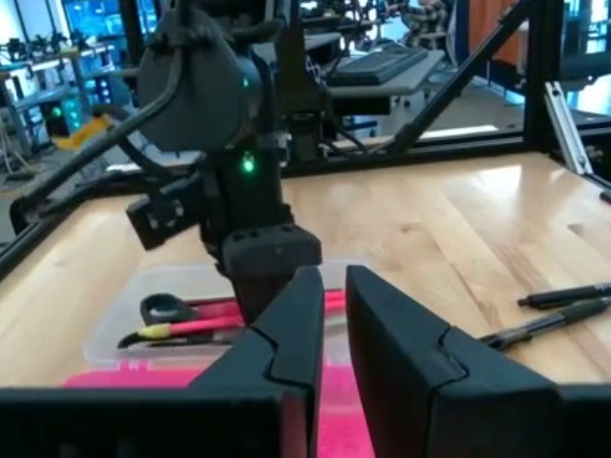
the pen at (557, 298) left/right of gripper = Right.
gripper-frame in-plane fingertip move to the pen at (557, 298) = 212 millimeters to the right; 154 millimeters down.
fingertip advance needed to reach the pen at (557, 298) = 241 millimeters.
